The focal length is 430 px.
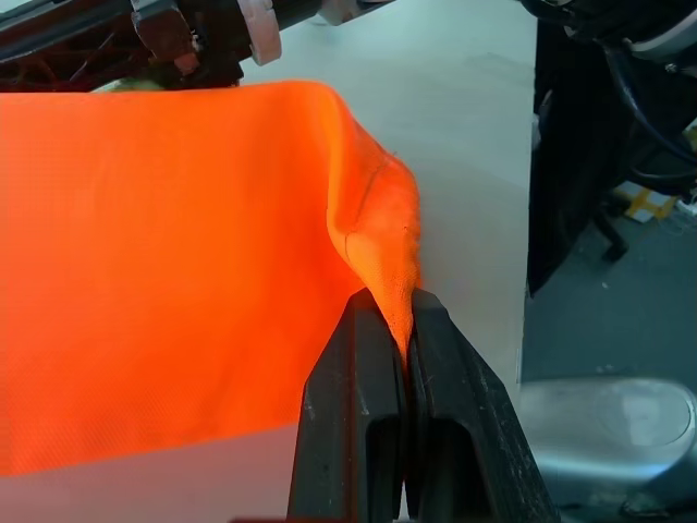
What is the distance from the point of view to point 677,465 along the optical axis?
28.9 centimetres

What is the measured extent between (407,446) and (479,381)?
1.5 centimetres

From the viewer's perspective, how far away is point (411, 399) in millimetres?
66

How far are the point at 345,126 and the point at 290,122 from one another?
19 millimetres

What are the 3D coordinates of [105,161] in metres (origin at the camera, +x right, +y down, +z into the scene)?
(-0.067, -0.029, 0.118)

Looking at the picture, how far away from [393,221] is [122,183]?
76mm

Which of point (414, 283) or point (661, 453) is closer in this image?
point (414, 283)

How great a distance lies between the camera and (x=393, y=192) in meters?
0.110

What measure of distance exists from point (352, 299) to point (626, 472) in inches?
12.54

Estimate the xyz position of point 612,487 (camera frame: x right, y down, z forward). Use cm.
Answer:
(18.6, 15.7, 30.2)

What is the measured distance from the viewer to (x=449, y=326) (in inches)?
2.92

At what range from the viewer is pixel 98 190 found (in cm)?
11.7

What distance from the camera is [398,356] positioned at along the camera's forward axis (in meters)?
0.070

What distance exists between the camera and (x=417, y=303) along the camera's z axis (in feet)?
0.258

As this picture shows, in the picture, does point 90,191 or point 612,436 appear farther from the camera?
point 612,436

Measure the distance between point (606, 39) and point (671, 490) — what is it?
0.288 meters

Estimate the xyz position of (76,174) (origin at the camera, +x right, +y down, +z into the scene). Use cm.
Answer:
(-7.4, -2.5, 11.6)

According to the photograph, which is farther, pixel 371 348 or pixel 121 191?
pixel 121 191

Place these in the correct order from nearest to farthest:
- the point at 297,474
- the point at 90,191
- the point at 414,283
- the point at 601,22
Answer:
the point at 297,474
the point at 414,283
the point at 90,191
the point at 601,22

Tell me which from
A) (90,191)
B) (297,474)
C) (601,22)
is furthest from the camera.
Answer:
(601,22)

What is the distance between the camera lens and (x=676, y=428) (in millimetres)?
295

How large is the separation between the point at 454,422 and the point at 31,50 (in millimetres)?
153

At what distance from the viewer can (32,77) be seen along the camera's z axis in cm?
13.1
